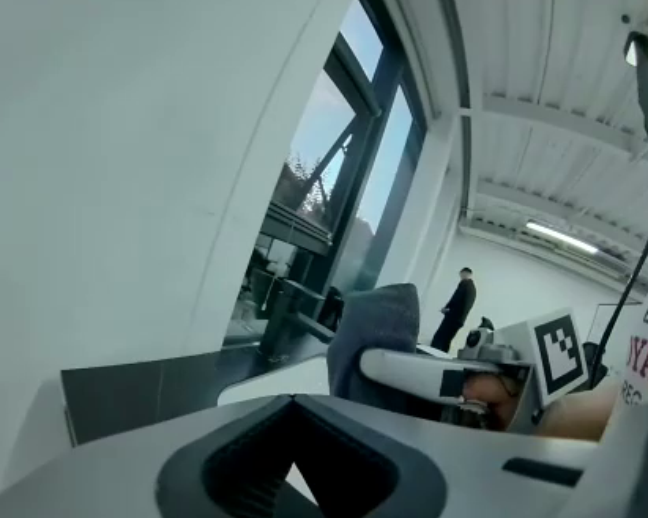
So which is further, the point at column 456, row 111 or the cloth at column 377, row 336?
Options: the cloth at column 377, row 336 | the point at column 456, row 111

the point at column 456, row 111

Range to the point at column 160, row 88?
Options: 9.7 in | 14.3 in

9.7 in

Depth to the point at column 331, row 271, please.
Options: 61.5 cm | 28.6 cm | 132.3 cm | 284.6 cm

132.3 cm

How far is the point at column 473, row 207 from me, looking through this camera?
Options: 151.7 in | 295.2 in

151.7 in

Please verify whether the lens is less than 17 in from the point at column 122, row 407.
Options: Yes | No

Yes

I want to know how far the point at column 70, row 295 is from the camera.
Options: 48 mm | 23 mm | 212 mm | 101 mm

212 mm

